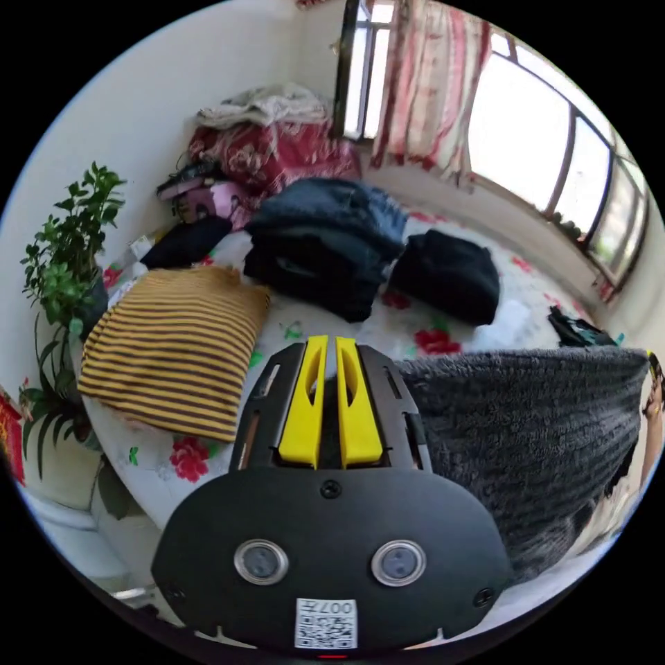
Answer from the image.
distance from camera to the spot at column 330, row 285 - 53.6 cm
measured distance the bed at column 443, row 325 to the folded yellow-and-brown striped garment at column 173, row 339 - 68.3 cm
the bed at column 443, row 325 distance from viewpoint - 54.9 cm
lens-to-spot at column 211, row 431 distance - 26.1 cm
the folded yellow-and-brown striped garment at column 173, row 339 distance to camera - 28.2 cm
